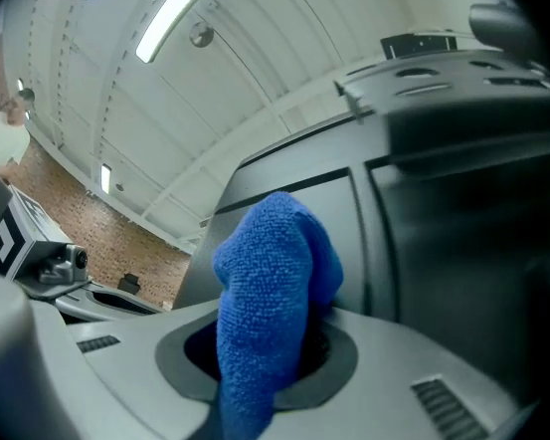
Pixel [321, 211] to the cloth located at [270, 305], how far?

11 cm.

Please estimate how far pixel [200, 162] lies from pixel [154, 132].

77 cm.

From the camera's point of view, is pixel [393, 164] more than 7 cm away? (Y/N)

Y.

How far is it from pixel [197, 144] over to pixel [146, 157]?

104 cm.

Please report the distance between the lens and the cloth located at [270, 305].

6 cm.

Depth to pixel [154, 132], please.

144 cm.

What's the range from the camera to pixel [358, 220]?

12 cm.

